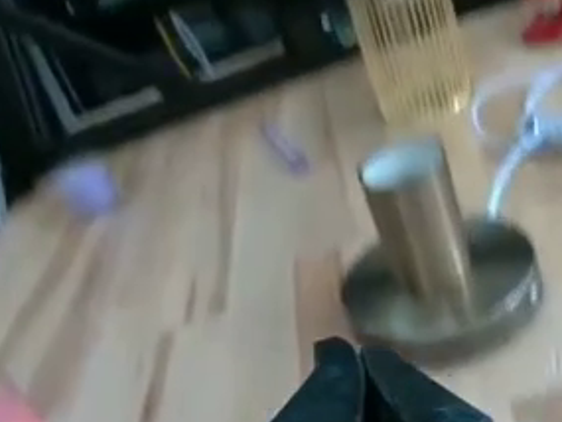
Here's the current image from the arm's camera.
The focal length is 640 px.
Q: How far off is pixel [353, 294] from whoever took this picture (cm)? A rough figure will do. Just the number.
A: 32
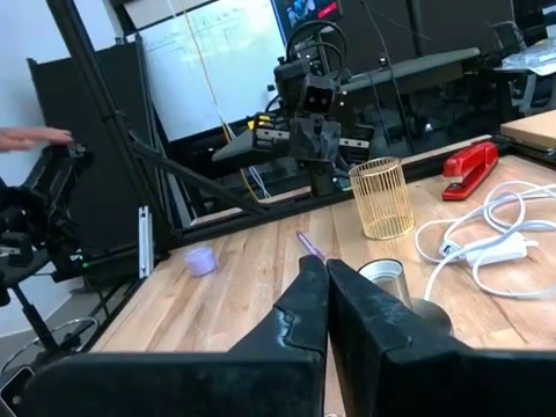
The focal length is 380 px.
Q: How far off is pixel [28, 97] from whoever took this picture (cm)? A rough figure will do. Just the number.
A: 276
